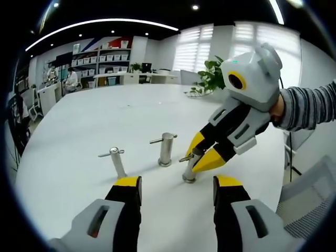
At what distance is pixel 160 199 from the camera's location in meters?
0.143

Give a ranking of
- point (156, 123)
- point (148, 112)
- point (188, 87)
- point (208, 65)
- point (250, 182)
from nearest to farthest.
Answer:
point (250, 182) → point (156, 123) → point (148, 112) → point (208, 65) → point (188, 87)

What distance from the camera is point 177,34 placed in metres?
3.275

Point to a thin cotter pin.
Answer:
(158, 140)

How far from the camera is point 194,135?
0.320 m

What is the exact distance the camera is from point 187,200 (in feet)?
0.482

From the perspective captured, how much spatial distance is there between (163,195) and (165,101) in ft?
1.609

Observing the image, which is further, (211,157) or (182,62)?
(182,62)

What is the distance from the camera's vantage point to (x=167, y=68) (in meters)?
4.152

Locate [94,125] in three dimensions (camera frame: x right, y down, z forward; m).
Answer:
(-0.252, -0.010, 0.284)

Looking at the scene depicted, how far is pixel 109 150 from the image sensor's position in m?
0.212

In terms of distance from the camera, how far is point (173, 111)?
18.48 inches

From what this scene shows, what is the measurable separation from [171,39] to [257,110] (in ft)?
16.841

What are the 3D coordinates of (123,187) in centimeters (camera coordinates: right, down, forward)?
(-4.3, 5.0, 7.7)

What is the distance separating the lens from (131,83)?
2.480 meters

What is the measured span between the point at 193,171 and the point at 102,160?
0.578 feet

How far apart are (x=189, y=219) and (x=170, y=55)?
15.850ft

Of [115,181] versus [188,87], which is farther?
[188,87]

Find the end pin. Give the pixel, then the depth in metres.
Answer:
(188, 173), 0.171 metres
